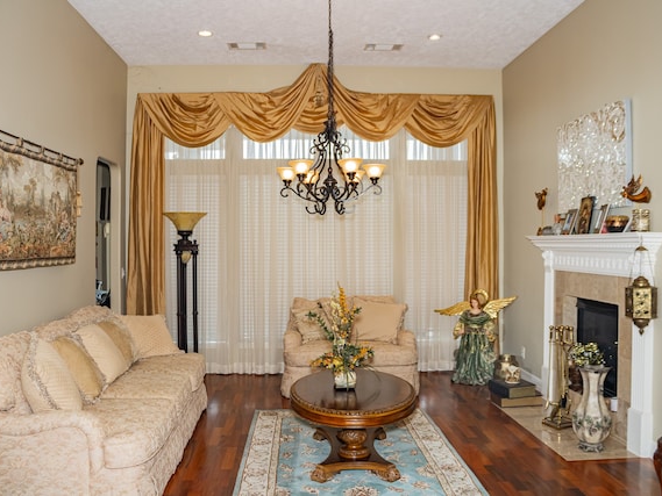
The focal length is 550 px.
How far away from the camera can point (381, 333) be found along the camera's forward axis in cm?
535

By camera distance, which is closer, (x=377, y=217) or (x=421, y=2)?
(x=421, y=2)

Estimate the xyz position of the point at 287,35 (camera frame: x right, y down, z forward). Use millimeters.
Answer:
(-398, -1975, 5107)

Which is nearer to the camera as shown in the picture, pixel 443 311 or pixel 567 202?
pixel 567 202

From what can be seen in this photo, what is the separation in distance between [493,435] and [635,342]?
1204mm

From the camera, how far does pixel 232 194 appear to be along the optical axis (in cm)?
599

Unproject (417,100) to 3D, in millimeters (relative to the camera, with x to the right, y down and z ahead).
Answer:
(936, -1605, 5962)

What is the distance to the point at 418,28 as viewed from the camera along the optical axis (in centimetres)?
495

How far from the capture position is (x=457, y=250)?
20.2ft

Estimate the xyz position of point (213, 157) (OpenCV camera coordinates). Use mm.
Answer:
(-1283, -991, 6023)

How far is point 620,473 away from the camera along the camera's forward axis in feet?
11.1

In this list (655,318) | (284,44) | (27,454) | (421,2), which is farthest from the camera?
(284,44)

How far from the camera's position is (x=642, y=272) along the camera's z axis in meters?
3.65

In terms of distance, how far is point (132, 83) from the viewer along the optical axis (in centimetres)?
595

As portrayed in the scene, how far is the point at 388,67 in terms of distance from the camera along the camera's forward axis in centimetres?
605

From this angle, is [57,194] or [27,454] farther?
[57,194]

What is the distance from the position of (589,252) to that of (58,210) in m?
4.04

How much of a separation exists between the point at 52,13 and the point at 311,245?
10.5ft

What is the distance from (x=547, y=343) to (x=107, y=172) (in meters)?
4.85

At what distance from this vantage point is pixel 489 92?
20.2 ft

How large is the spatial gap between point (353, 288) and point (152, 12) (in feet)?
10.9

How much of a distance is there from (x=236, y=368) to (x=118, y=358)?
2252 mm

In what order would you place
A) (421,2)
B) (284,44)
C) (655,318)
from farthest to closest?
1. (284,44)
2. (421,2)
3. (655,318)
